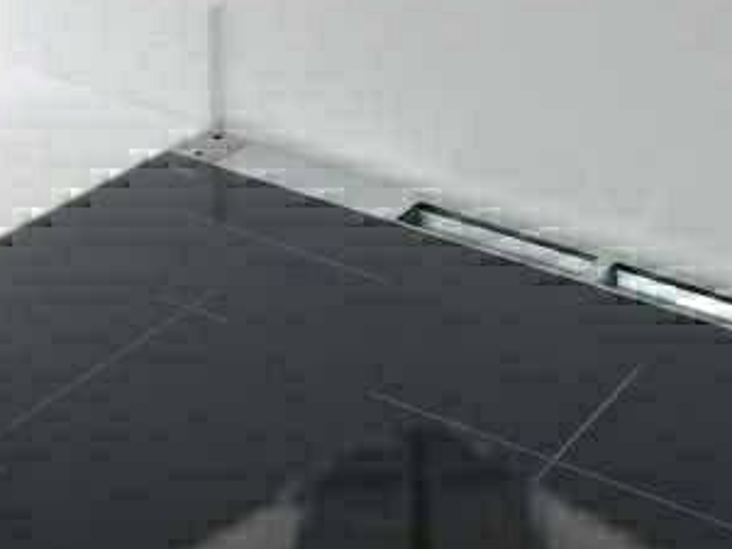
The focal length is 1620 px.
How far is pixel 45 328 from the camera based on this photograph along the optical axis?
90.4 centimetres

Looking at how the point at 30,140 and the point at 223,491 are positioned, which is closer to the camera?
the point at 223,491

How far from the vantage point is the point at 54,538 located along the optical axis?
748 millimetres

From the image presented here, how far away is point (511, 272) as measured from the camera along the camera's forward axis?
39.37 inches

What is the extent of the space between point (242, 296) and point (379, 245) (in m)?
0.11

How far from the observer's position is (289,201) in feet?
3.46

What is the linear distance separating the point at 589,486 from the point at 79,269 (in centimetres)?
33.4

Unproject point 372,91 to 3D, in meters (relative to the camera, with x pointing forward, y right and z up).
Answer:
(1.065, 0.004, 0.117)

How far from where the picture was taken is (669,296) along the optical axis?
3.275 ft

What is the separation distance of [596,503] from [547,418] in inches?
2.94

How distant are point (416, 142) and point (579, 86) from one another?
122 millimetres

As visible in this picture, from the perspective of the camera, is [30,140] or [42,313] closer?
[42,313]

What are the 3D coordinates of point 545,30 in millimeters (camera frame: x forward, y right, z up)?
(993, 108, 146)

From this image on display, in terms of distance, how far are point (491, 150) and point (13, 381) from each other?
0.35 meters

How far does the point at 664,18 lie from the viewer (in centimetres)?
95.5

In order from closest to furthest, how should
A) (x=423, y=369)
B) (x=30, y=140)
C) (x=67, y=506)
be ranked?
1. (x=67, y=506)
2. (x=423, y=369)
3. (x=30, y=140)

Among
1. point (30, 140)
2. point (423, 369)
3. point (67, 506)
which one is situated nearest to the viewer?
point (67, 506)

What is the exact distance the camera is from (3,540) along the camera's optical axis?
74.4 cm

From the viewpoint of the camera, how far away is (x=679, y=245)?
1.01m

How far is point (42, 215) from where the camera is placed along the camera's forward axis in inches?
39.92

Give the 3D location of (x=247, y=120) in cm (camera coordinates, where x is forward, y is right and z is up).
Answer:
(111.7, -7.9, 10.3)

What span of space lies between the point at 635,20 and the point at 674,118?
0.06 m

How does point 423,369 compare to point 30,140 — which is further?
point 30,140
